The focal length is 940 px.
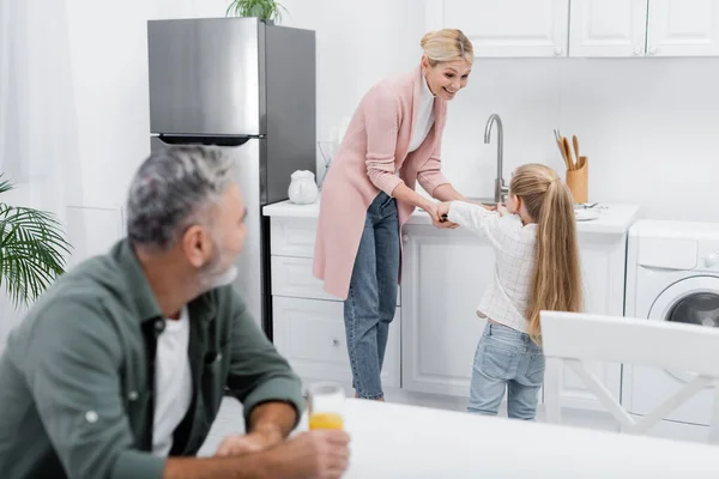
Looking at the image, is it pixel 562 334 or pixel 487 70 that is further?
pixel 487 70

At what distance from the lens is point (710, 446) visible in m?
1.39

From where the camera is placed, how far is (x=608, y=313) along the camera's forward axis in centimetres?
321

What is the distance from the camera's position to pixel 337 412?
1.35 metres

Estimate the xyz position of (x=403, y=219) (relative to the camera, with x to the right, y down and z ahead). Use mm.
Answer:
(151, -68, 3236)

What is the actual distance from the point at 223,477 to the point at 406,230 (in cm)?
229

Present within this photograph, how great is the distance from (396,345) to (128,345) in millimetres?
2346

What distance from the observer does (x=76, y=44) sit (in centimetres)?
421

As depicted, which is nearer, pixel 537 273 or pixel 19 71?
pixel 537 273

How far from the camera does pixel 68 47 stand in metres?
3.89

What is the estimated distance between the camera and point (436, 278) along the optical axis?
11.2 ft

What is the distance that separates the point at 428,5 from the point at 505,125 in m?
0.60

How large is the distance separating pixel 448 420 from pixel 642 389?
1.97 meters

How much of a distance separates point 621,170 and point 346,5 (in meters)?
1.29

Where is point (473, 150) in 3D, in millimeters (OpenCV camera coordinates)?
(462, -360, 3795)

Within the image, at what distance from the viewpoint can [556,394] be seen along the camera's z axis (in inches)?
70.0

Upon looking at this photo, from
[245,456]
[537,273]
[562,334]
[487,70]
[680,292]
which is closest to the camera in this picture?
[245,456]

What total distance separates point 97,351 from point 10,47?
2.96m

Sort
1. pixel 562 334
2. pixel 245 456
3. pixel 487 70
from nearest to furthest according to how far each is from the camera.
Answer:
1. pixel 245 456
2. pixel 562 334
3. pixel 487 70

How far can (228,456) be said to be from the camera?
116cm

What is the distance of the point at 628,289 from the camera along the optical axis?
317 cm

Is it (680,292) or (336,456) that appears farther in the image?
(680,292)

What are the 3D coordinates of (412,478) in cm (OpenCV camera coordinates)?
(7, 33, 128)
